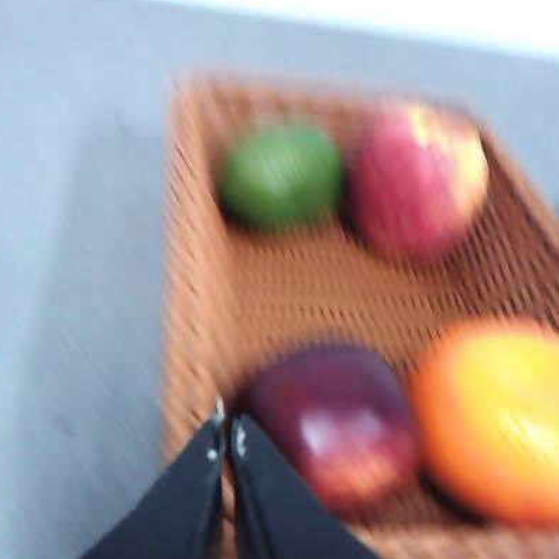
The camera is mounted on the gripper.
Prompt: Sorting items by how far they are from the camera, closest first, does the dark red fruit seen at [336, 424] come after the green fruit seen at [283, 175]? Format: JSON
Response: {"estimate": "no"}

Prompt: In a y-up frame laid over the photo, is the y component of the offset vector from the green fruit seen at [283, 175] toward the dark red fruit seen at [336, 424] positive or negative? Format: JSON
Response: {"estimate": "negative"}

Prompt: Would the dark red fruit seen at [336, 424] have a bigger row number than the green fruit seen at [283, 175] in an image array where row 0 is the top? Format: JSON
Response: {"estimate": "yes"}

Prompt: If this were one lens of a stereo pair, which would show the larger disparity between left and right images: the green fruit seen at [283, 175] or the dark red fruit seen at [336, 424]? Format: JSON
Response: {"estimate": "the dark red fruit"}

